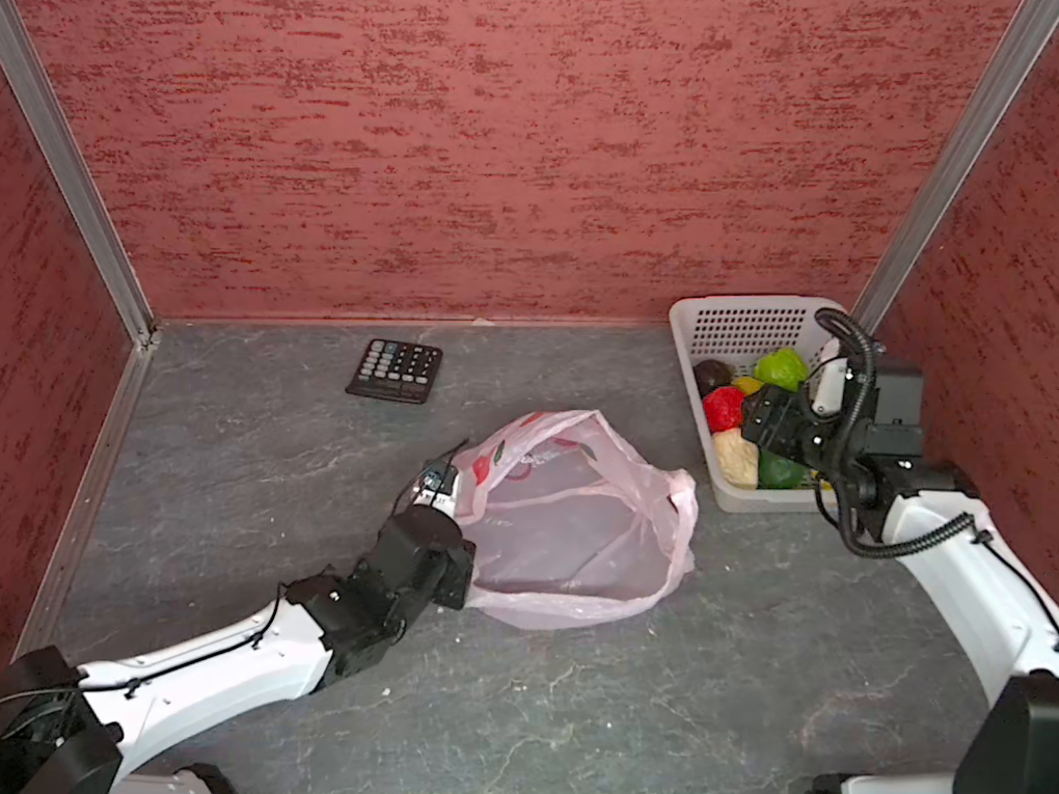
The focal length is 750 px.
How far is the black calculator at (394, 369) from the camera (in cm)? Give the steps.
Endpoints: (354, 364), (435, 374)
Physical size ≈ 12.6 cm
Size in the image = √((435 − 354)² + (374 − 364)²) = 82 px
Distance from the camera = focal length × physical size / size in the image = 750 × 12.6 / 82 = 115.2 cm
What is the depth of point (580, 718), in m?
0.847
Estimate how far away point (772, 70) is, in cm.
94.0
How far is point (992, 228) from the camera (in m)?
0.978
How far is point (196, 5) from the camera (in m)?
0.875
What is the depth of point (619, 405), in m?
1.145
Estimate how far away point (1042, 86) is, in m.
0.897
